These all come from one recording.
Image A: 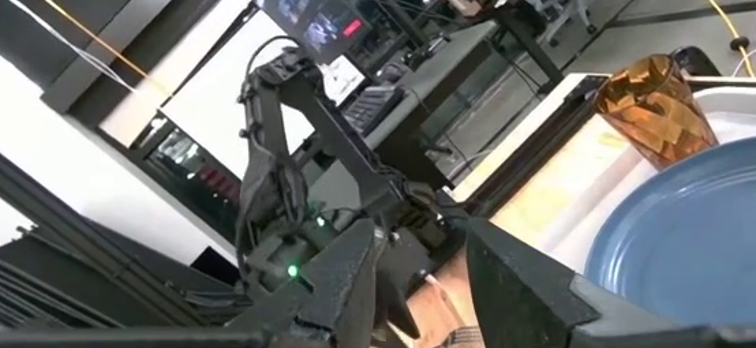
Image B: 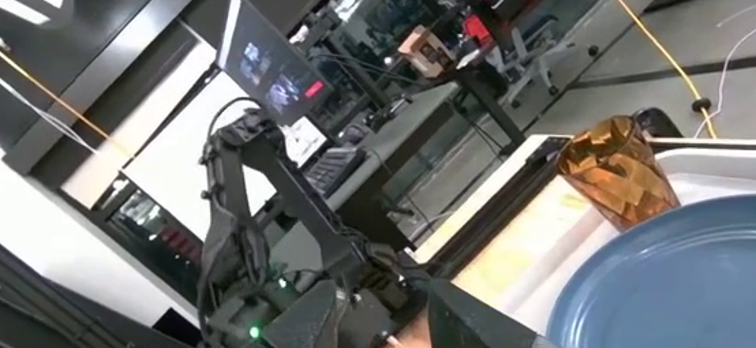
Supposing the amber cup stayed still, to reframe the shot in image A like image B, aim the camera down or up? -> up
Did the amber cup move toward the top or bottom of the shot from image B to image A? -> top
